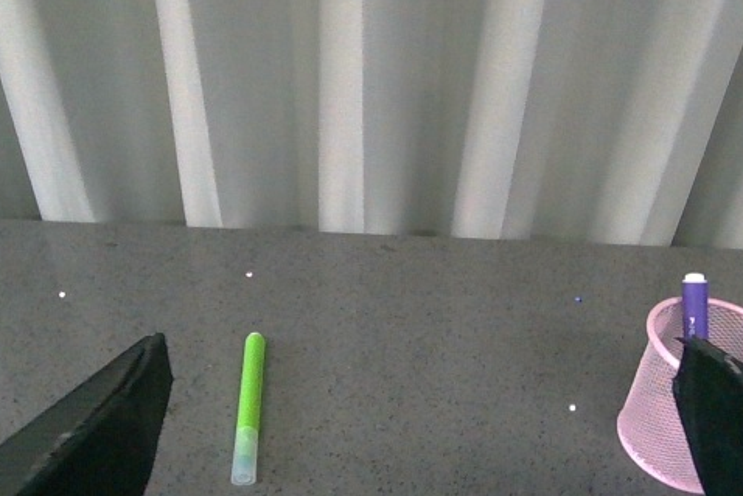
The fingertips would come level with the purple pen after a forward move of 25.5 centimetres.
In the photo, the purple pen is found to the right of the gripper.
